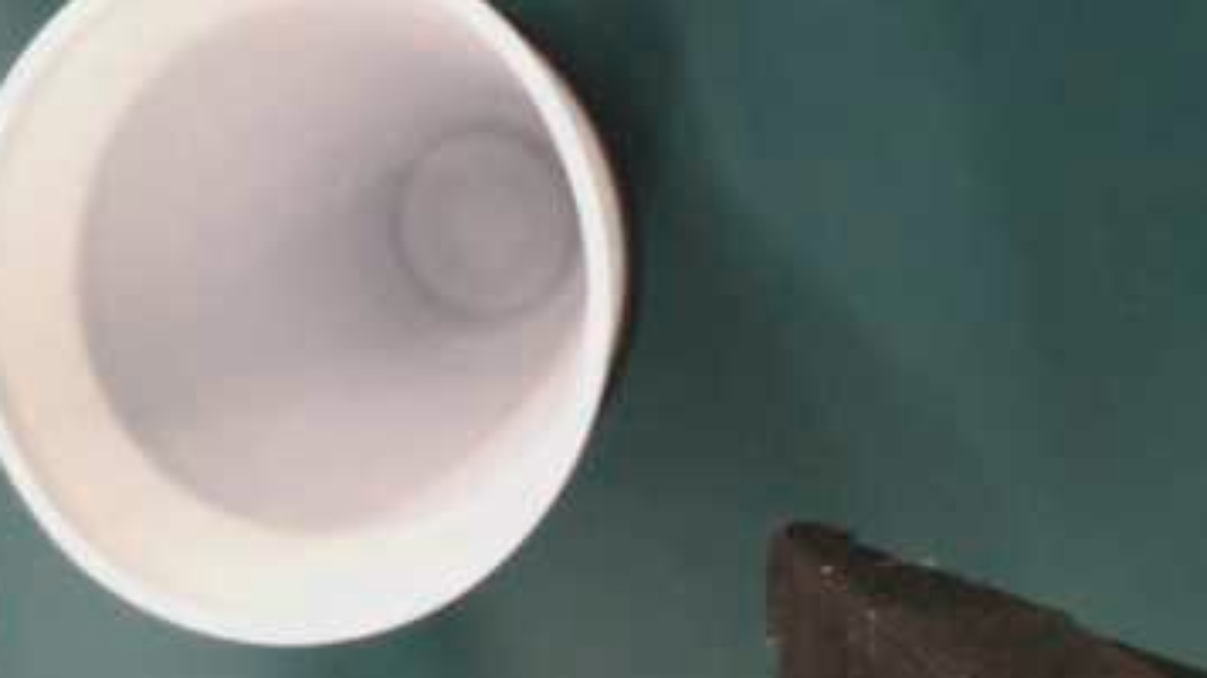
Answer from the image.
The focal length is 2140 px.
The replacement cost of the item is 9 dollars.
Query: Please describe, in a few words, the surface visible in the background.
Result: A plain, dark green surface
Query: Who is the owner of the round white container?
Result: The photograph does not reveal who owns the container.
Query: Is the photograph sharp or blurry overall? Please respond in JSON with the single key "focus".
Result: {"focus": "blurry"}
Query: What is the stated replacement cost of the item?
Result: The stated replacement cost is 9 dollars.
Query: Wider than 6 inches? I mean the paper cup near x=296, y=283. (Y/N)
Result: N
